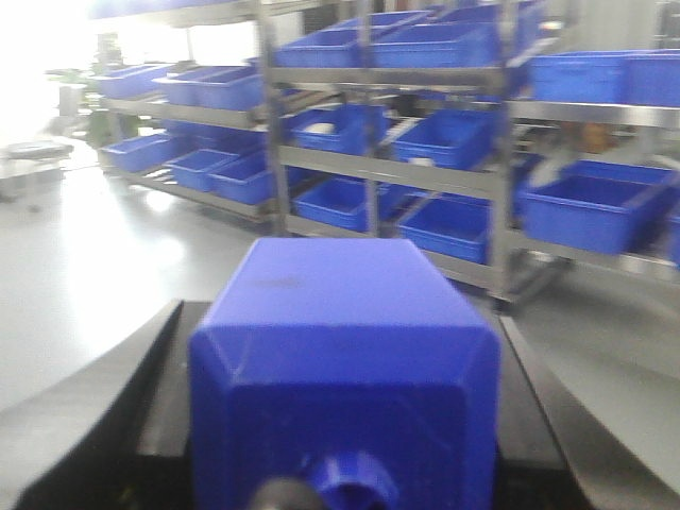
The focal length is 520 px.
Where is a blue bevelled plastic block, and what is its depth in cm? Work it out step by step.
Location: (340, 361)
Edges: (190, 374), (498, 374)
Apparent size = 498 - 190 = 308 px
Actual size ≈ 4.4 cm
Distance from the camera = focal length * actual size / apparent size = 520 * 4.4 / 308 = 7.4 cm
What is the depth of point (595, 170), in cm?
218.9
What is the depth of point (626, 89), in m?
1.68
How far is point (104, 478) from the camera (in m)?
0.07
